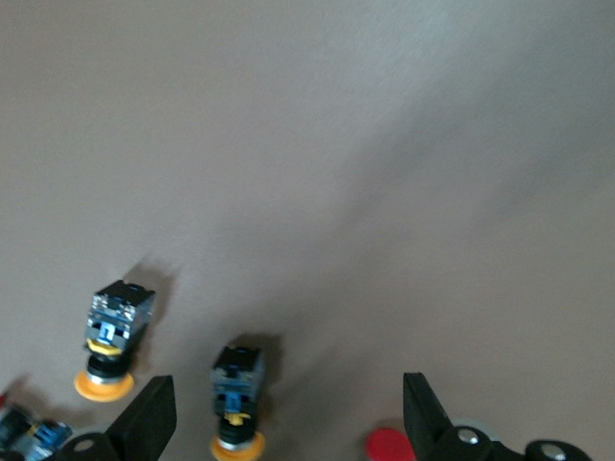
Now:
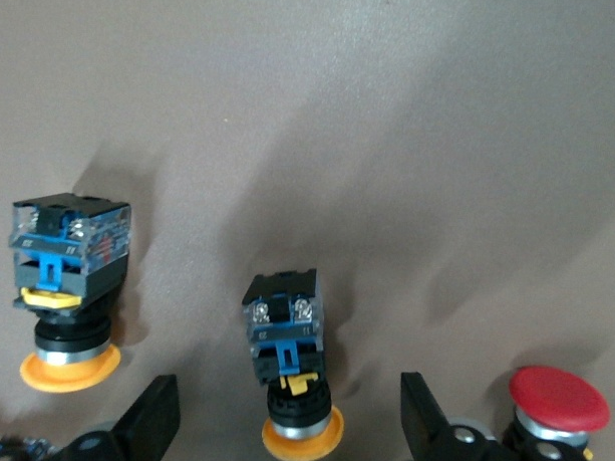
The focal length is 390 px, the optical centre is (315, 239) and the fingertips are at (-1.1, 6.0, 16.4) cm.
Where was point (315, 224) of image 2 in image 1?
[267, 321]
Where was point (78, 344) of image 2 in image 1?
[111, 373]
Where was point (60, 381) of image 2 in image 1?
[96, 393]
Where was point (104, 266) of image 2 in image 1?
[137, 331]
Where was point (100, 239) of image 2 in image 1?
[137, 316]
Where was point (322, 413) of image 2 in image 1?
[250, 437]
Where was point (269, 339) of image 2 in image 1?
[223, 390]
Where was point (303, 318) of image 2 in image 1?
[245, 382]
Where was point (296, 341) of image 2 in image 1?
[240, 394]
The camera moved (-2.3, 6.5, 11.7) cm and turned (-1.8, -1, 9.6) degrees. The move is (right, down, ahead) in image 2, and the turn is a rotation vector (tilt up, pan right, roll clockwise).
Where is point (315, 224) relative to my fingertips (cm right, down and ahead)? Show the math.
Match in image 1: (267, 321)
Lens distortion: small
With the camera's turn undone = (267, 321) rotated by (1.8, 1, -9.6) degrees = (287, 314)
Parallax in y = 314 - 224 = 90 px
Pixels from centre = 314 - 239 = 75 px
Depth = (focal length * move down - pixels from centre * move ahead) / parallax = (390 * 6.5 - 75 * 11.7) / 90 = (2535 - 877.5) / 90 = 1657.5 / 90 = 18.4 cm
Right of the camera = (x - centre x) * depth / focal length = (315 - 315) * 18.4 / 390 = 0.0 cm
Down from the camera = (y - centre y) * depth / focal length = (224 - 239) * 18.4 / 390 = -0.7 cm
Offset = (right, down, depth) - fingertips = (0.0, -0.7, 18.4) - (-1.1, 6.0, 16.4) = (1.1, -6.7, 2.0) cm
Between the fingers? no
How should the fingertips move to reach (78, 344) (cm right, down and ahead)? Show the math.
Match in image 1: (111, 373)
Lens distortion: small
With the camera's turn undone = (111, 373) rotated by (1.8, 1, -9.6) degrees = (145, 389)
Parallax in x = 145 - 78 = 67 px
Pixels from centre = 145 - 315 = -170 px
Depth = (focal length * move right - pixels from centre * move ahead) / parallax = (390 * (-2.3) - (-170) * 11.7) / 67 = (-897 - (-1989)) / 67 = 1092 / 67 = 16.3 cm
Right of the camera = (x - centre x) * depth / focal length = (78 - 315) * 16.3 / 390 = -9.9 cm
Down from the camera = (y - centre y) * depth / focal length = (344 - 239) * 16.3 / 390 = 4.4 cm
Offset = (right, down, depth) - fingertips = (-9.9, 4.4, 16.3) - (-1.1, 6.0, 16.4) = (-8.8, -1.6, -0.1) cm
Between the fingers? no
